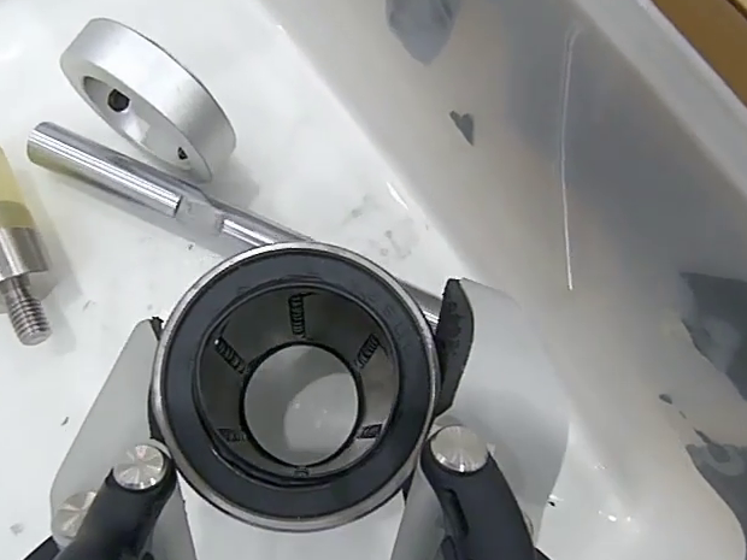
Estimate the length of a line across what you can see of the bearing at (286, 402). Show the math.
Actual span ~ 5.2 cm
Opposite edges: (242, 520), (344, 251)
Apparent span = sqrt((344 - 242)**2 + (520 - 251)**2) = 288 px
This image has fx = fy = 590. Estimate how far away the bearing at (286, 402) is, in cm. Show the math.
Distance from the camera = focal length * actual span / apparent span = 590 * 5.2 / 288 = 10.7 cm
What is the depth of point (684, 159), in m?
0.090
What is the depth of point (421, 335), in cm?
10.9
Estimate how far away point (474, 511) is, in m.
0.080
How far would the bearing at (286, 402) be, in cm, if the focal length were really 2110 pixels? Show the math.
Distance from the camera = focal length * actual span / apparent span = 2110 * 5.2 / 288 = 38.1 cm
